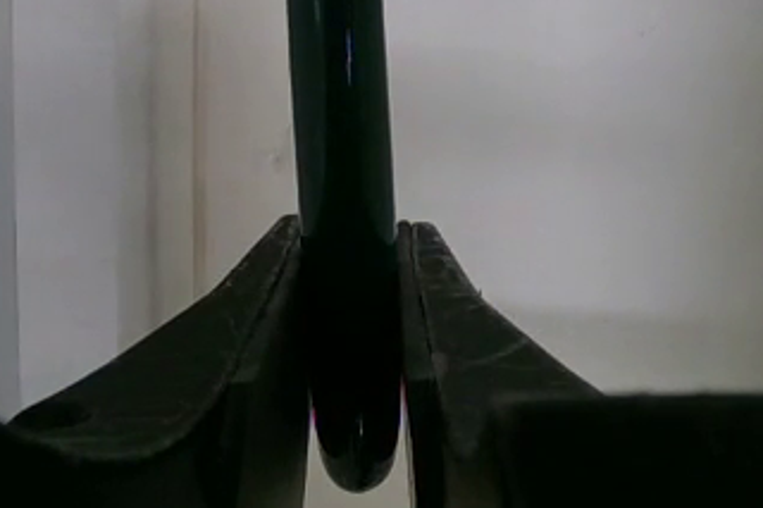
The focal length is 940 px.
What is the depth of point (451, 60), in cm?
22.3
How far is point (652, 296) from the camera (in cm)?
21.8
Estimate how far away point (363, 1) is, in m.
0.105
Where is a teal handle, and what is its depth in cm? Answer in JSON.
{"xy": [339, 58], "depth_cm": 10.7}
